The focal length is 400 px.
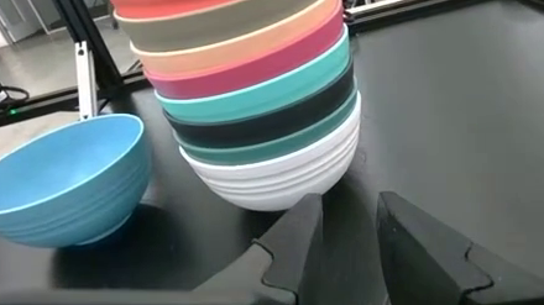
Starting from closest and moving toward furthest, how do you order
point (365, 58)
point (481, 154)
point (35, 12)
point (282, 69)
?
point (282, 69) → point (481, 154) → point (365, 58) → point (35, 12)

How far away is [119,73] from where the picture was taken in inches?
30.16

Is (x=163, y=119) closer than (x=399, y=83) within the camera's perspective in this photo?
No

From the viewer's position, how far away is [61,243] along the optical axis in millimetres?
345

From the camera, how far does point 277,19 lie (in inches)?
8.98

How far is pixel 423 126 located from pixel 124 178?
28.1 cm

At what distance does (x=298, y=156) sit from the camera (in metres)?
0.27

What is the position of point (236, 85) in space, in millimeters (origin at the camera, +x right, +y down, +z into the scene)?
(-21, -40, 242)

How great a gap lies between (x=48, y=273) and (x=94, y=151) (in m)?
0.13

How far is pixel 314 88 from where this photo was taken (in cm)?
26.1

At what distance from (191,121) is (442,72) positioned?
13.58 inches

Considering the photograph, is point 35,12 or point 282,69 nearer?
point 282,69

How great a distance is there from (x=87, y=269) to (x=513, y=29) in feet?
1.92

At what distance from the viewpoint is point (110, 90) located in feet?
2.49

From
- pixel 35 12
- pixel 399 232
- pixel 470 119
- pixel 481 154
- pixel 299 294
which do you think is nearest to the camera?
pixel 299 294

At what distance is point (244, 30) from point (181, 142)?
10.3 cm

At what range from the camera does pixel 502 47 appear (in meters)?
0.48

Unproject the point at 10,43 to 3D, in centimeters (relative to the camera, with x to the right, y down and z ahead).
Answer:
(-338.6, -142.3, 544.6)

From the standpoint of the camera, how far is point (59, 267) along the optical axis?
370 millimetres

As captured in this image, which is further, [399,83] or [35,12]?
[35,12]

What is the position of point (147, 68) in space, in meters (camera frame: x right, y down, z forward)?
(-0.078, -0.053, 0.259)

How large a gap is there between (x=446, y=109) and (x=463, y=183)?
0.405 ft

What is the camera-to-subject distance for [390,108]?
0.43 metres
